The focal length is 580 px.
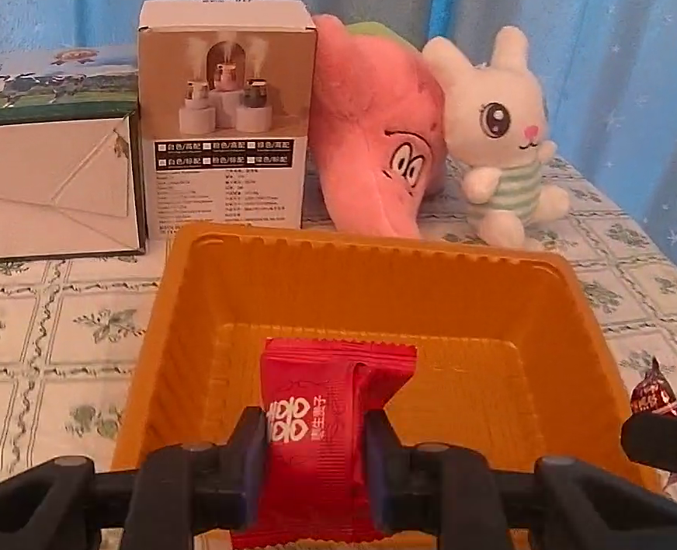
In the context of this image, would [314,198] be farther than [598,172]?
No

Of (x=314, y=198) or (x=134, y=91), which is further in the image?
(x=314, y=198)

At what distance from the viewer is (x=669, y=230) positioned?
842 mm

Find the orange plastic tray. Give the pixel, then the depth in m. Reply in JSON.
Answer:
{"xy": [488, 295], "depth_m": 0.401}

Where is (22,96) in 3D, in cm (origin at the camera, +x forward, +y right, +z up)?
(39.6, -25.0, 14.3)

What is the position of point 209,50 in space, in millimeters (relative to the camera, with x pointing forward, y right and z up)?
(393, -93, 164)

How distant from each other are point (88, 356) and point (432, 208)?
1.147ft

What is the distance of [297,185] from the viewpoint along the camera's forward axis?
0.479 metres

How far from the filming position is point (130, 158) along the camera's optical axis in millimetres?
407

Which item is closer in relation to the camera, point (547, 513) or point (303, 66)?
point (547, 513)

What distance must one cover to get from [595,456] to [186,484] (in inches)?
11.36

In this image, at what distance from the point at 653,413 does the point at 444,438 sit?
17.4 cm

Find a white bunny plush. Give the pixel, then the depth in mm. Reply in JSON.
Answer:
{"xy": [504, 140], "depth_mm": 468}

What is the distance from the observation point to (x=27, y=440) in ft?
0.996

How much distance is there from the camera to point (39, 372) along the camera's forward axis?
1.136ft

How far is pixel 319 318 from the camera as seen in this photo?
0.403 m

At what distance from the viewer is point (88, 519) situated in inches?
3.22

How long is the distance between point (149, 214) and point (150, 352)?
0.675 feet

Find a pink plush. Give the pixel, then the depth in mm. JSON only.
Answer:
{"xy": [380, 140], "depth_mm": 481}

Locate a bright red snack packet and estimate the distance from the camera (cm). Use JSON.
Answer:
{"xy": [325, 412], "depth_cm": 14.2}

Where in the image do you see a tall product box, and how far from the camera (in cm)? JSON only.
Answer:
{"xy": [228, 116], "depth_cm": 43.0}

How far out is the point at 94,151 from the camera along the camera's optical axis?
396mm
